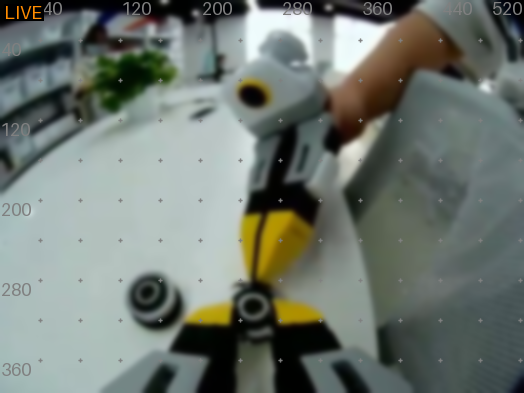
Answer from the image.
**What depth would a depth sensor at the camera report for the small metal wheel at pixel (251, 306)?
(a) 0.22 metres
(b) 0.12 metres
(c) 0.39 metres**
(b) 0.12 metres

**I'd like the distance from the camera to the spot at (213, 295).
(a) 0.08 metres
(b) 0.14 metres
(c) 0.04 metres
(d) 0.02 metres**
(b) 0.14 metres

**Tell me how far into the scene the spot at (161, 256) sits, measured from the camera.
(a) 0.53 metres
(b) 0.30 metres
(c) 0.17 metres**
(c) 0.17 metres

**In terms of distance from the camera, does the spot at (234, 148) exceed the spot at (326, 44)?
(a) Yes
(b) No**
(b) No

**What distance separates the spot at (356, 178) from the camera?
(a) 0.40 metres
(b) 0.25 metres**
(b) 0.25 metres

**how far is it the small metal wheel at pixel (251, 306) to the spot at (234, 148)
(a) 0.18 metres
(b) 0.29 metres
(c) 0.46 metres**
(b) 0.29 metres

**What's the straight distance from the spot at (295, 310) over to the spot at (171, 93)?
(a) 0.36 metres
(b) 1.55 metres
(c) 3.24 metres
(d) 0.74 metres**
(b) 1.55 metres

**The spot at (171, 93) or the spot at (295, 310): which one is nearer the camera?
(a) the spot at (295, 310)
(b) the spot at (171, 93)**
(a) the spot at (295, 310)

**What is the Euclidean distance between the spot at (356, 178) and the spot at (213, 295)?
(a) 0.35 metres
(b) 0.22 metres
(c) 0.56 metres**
(b) 0.22 metres

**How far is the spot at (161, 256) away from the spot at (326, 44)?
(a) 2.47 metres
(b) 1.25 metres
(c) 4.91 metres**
(c) 4.91 metres

